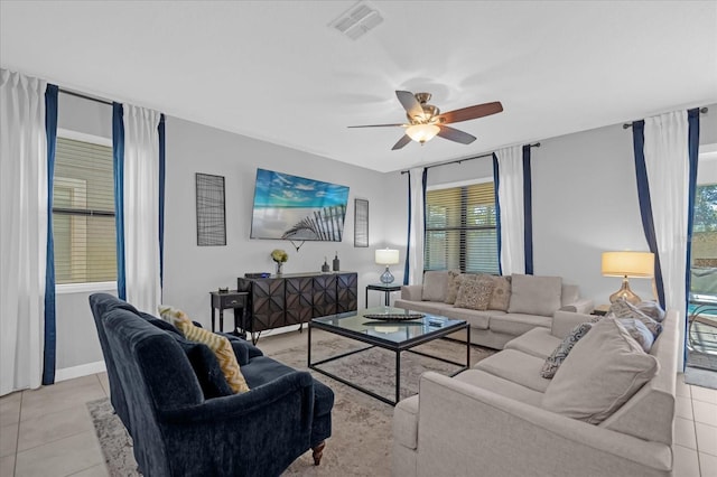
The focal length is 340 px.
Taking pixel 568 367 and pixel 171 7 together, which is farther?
pixel 171 7

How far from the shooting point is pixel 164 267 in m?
3.81

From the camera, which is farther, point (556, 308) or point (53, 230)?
point (556, 308)

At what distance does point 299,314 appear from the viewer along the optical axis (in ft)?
15.0

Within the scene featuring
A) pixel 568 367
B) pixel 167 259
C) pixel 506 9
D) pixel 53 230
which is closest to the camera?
pixel 568 367

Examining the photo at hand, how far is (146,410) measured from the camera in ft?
4.51

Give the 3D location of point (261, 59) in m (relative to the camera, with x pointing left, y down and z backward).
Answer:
(0.75, -1.39, -2.65)

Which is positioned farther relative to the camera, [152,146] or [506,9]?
[152,146]

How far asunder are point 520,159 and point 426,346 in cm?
288

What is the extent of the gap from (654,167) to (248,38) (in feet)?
14.0

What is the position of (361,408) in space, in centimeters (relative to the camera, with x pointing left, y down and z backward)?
(-2, 129, -260)

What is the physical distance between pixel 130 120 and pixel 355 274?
3.47 metres

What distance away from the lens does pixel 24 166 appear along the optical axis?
116 inches

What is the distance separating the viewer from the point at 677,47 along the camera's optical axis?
2.43 meters

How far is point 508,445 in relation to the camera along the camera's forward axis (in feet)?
4.32

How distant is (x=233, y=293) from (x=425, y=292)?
8.78 ft

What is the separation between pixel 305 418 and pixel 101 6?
2.68 metres

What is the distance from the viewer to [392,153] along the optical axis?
527 cm

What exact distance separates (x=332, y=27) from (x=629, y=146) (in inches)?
147

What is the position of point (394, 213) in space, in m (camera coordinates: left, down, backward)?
(-0.69, -0.48, -6.49)

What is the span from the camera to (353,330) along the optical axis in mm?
2963

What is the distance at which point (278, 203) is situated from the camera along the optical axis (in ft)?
15.7

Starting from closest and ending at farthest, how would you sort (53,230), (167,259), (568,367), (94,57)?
(568,367) < (94,57) < (53,230) < (167,259)
